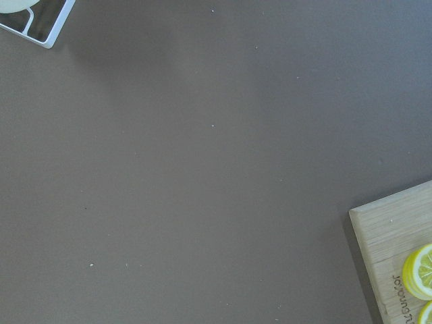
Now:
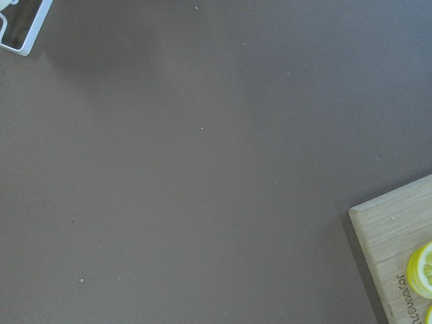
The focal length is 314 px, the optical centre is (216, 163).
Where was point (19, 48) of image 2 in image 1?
[44, 40]
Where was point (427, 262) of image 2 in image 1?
[422, 264]
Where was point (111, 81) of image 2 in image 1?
[128, 76]
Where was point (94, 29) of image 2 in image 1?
[115, 26]
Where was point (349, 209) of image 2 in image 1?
[350, 210]
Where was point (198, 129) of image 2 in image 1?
[209, 127]
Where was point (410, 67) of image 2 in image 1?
[414, 77]
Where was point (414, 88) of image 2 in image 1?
[417, 98]
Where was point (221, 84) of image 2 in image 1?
[232, 85]
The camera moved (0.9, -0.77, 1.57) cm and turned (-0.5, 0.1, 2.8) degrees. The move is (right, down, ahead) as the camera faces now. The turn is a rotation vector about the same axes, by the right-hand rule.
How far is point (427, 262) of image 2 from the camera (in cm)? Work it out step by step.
Same point in image 1: (422, 264)
Lens distortion: small
With the camera's turn undone = (422, 264) rotated by (0.5, -0.1, -2.8) degrees = (425, 251)
Parallax in y = 251 - 262 = -11 px
Pixels from centre = 251 - 163 = 88 px
Depth = (focal length · move down - pixels from centre · move ahead) / parallax = (314 · (-0.77) - 88 · 1.57) / (-11) = (-241.78 - 138.16) / (-11) = -379.94 / (-11) = 34.5 cm
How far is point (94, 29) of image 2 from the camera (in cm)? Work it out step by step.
Same point in image 1: (115, 26)
Lens distortion: small
With the camera's turn undone = (115, 26) rotated by (0.5, -0.1, -2.8) degrees = (107, 28)
Parallax in x = 107 - 94 = 13 px
Pixels from centre = 107 - 216 = -109 px
Depth = (focal length · move right - pixels from centre · move ahead) / parallax = (314 · 0.9 - (-109) · 1.57) / 13 = (282.6 - (-171.13)) / 13 = 453.73 / 13 = 34.9 cm
